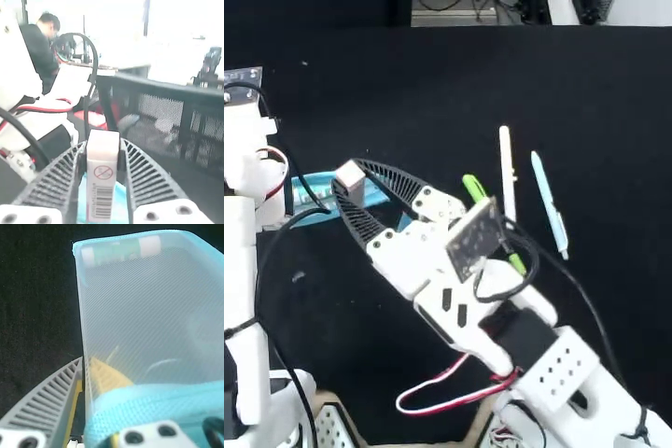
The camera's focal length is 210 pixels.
If you measured from the camera, would the eraser seen at <102, 179> or the surface at <67, 185> be closer? Tell me briefly.
the surface at <67, 185>
What distance separates the surface at <220, 155> from the camera? Tell me briefly.
Approximately 47.2 cm.
Give the depth of the surface at <205, 32> relative to the camera. Answer in a sentence.
Its depth is about 190.4 cm.
